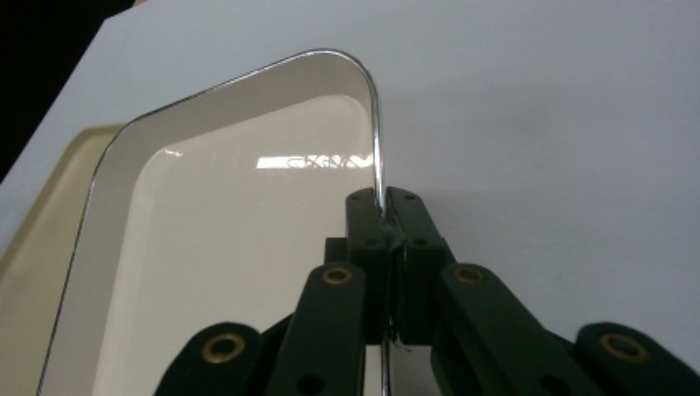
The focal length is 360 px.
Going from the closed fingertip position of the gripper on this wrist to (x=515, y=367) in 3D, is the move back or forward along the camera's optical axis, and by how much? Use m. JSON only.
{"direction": "back", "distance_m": 0.064}

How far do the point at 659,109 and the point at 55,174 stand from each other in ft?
1.698

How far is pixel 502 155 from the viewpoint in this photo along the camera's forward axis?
16.2 centimetres

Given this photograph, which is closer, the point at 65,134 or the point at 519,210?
the point at 519,210

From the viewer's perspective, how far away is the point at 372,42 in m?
0.239

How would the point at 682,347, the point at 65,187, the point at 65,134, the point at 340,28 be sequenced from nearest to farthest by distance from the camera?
the point at 682,347 < the point at 340,28 < the point at 65,187 < the point at 65,134

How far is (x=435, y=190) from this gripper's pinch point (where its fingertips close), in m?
0.068

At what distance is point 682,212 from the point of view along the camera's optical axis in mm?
123

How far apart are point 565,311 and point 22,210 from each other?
0.556 meters

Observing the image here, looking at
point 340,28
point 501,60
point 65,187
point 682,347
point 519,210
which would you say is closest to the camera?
point 682,347

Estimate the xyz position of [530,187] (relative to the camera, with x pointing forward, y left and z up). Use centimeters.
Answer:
(15.1, -7.6, 0.4)

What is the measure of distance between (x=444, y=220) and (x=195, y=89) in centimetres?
28.0

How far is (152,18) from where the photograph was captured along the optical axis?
0.480 meters

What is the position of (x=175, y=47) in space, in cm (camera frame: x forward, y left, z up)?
(40.5, 19.7, 17.1)

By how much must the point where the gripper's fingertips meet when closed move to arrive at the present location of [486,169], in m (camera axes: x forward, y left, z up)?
(0.051, -0.054, 0.020)

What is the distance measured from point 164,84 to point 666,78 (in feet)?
1.332

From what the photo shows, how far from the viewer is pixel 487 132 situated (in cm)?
17.0

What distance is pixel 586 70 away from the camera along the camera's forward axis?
0.522ft

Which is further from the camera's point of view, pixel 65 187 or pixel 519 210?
pixel 65 187

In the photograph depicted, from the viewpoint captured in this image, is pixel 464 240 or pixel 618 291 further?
pixel 464 240

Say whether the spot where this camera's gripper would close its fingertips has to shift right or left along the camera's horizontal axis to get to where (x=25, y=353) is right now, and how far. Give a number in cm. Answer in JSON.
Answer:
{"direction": "left", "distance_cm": 27.2}

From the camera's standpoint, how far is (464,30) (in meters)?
0.203

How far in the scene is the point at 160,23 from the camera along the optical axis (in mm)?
460

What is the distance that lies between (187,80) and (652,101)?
36.2 centimetres

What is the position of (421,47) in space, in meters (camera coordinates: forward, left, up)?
(0.215, -0.043, 0.090)

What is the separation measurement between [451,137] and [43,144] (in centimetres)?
55.8

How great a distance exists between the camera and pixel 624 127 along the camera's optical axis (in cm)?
14.2
